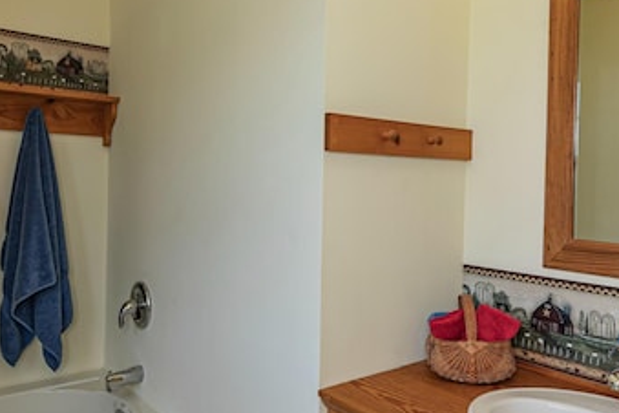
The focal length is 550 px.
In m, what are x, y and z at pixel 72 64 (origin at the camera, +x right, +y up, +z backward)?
(-1.02, 0.60, -2.38)

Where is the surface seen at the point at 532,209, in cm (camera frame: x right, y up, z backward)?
(59, -1, -149)

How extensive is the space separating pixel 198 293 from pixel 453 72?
1.01 metres

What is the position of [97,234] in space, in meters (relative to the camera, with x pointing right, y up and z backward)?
(-0.96, -0.13, -2.43)

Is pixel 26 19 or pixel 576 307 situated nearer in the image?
pixel 576 307

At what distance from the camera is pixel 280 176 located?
1403 millimetres

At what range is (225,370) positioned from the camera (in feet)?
5.17

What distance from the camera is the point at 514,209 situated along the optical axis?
5.02ft

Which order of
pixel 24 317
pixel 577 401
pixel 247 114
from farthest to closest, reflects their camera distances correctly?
pixel 24 317, pixel 247 114, pixel 577 401

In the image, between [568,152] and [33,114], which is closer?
[568,152]

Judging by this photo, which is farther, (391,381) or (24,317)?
(24,317)

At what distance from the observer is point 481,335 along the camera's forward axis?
1.37 meters

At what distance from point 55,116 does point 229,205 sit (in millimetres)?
1167

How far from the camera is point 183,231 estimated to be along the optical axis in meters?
1.82

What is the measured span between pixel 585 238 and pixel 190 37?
4.32 feet

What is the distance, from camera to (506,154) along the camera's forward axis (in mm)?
1555

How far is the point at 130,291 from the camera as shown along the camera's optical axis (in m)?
2.19

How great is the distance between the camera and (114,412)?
2.07 metres

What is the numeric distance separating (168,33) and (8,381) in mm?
1544

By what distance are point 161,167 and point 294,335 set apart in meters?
0.93

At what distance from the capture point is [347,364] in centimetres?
132

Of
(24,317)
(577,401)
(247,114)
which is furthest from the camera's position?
(24,317)

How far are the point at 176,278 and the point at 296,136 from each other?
2.57 ft
